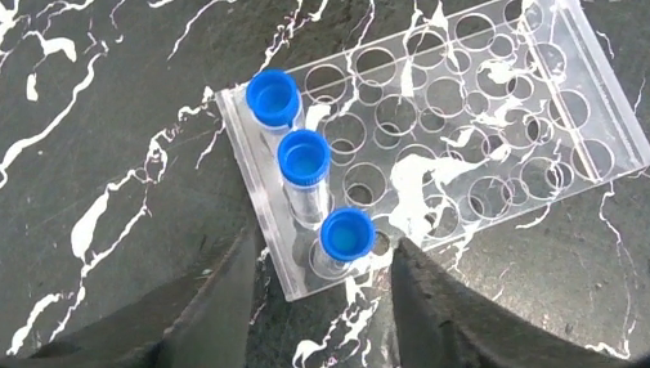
<question>need distance the rack near (512, 115) to the point at (309, 108)</question>
<answer>8.2 centimeters</answer>
<question>Depth reading at the rack near (512, 115)?</question>
<answer>22.4 centimeters</answer>
<question>Say the depth of the point at (592, 50).</question>
<answer>23.0 centimeters</answer>
<question>camera to the point at (560, 9) distance pls</question>
<answer>23.3 centimeters</answer>
<question>What's the distance to the point at (309, 108) from the camera position?</question>
<answer>22.6 centimeters</answer>
<question>How far away from the viewer does the point at (532, 312) sit?</question>
<answer>21.0 centimeters</answer>
<question>How far do you reckon the point at (321, 48) is from the point at (592, 50)?</question>
<answer>11.3 centimeters</answer>
<question>what depth is the point at (107, 54) at</question>
<answer>23.2 centimeters</answer>
